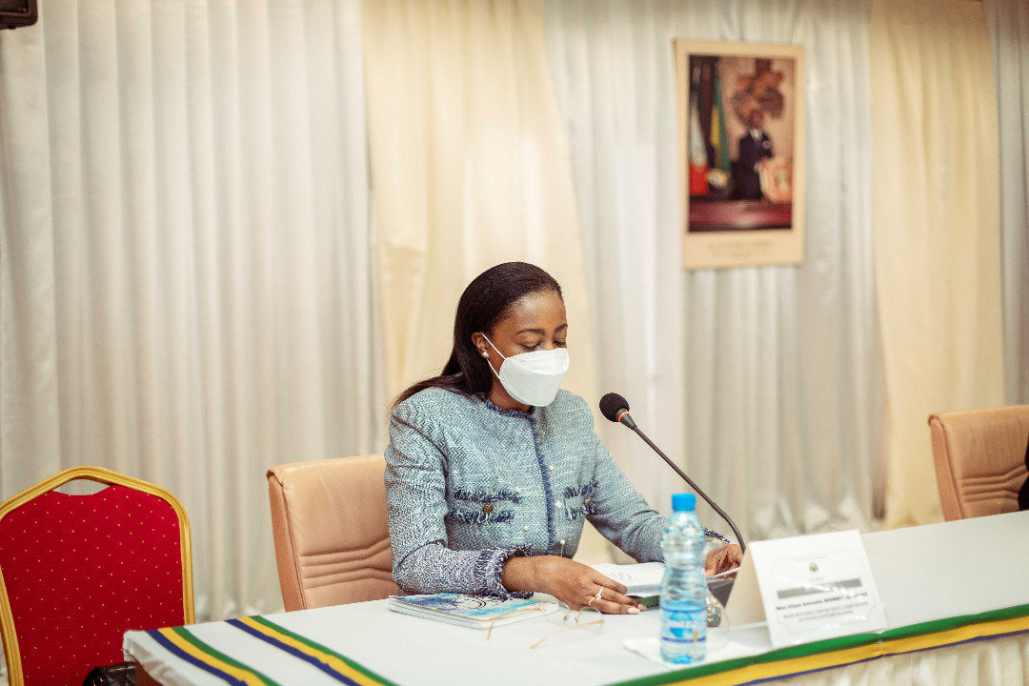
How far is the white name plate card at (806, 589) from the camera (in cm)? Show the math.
Edge pixels: (726, 606), (883, 606)
Real span ≈ 24.1 cm
Span in pixels = 883 − 726 = 157 px
Focal length ≈ 1010 px
Distance from the camera = focal length × real span / span in pixels = 1010 × 24.1 / 157 = 155.0 cm
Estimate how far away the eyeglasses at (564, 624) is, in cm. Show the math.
Edge pixels: (532, 644), (600, 631)
Real span ≈ 11.4 cm
Span in pixels = √((600 − 532)² + (644 − 631)²) = 69 px
Distance from the camera = focal length × real span / span in pixels = 1010 × 11.4 / 69 = 166.9 cm
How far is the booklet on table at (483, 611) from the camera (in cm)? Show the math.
Edge pixels: (388, 599), (556, 611)
Real span ≈ 28.7 cm
Span in pixels = √((556 − 388)² + (611 − 599)²) = 168 px
Distance from the camera = focal length × real span / span in pixels = 1010 × 28.7 / 168 = 172.5 cm
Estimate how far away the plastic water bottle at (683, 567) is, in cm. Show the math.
Edge pixels: (684, 493), (683, 663)
Real span ≈ 25.1 cm
Span in pixels = √((684 − 683)² + (663 − 493)²) = 170 px
Distance from the camera = focal length × real span / span in pixels = 1010 × 25.1 / 170 = 149.1 cm
